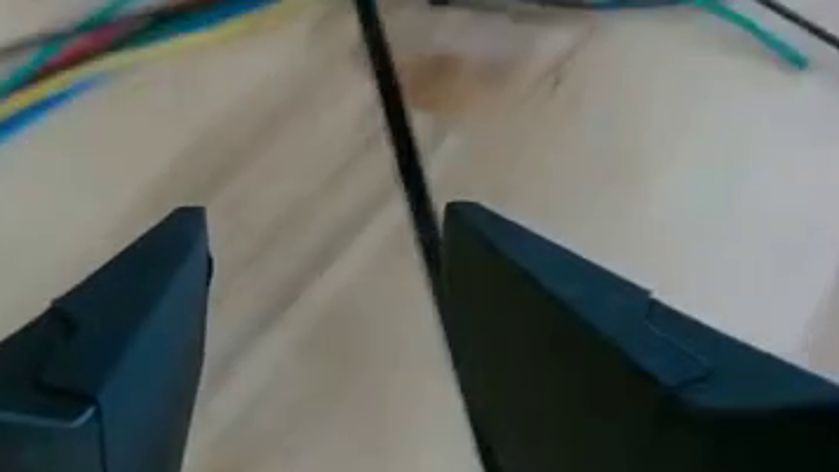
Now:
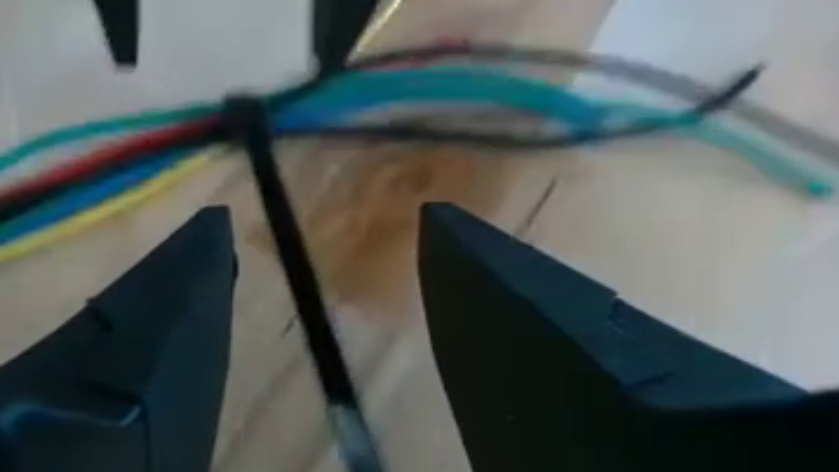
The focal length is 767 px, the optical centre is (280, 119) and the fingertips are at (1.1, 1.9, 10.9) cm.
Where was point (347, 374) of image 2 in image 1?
[417, 157]
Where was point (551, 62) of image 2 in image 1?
out of view
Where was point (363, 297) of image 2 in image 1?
[429, 107]
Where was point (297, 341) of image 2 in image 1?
[378, 129]
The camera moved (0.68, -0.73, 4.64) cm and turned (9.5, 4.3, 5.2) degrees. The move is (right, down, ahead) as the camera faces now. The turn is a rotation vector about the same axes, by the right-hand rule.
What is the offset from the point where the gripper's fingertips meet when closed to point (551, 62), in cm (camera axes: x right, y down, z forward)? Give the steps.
In image 1: out of view, so can't triangulate
Depth ≈ 16.8 cm
Right of the camera = (x − centre x) × depth ÷ focal length = (551 − 280) × 16.8 ÷ 767 = 5.9 cm
Down from the camera = (y − centre y) × depth ÷ focal length = (62 − 119) × 16.8 ÷ 767 = -1.2 cm
Offset = (right, down, depth) − fingertips = (5.9, -1.2, 16.8) − (1.1, 1.9, 10.9) = (4.8, -3.1, 5.9) cm
Would the fingertips close on that exact spot? no
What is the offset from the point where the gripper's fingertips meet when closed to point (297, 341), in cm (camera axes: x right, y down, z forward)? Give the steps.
In image 1: (378, 129)
Lens distortion: small
Corrected for the turn = (378, 129) rotated by (-9.5, -4.3, -5.2) degrees = (327, 251)
Parallax in y = 251 − 341 = -90 px
Pixels from centre = 251 − 119 = 132 px
Depth = (focal length × move down − pixels from centre × move ahead) ÷ parallax = (767 × (-0.73) − 132 × 4.64) ÷ (-90) = (-559.91 − 612.48) ÷ (-90) = -1172.39 ÷ (-90) = 13.0 cm
Right of the camera = (x − centre x) × depth ÷ focal length = (297 − 280) × 13.0 ÷ 767 = 0.3 cm
Down from the camera = (y − centre y) × depth ÷ focal length = (341 − 119) × 13.0 ÷ 767 = 3.8 cm
Offset = (right, down, depth) − fingertips = (0.3, 3.8, 13.0) − (1.1, 1.9, 10.9) = (-0.8, 1.9, 2.1) cm
Would the fingertips close on that exact spot? no
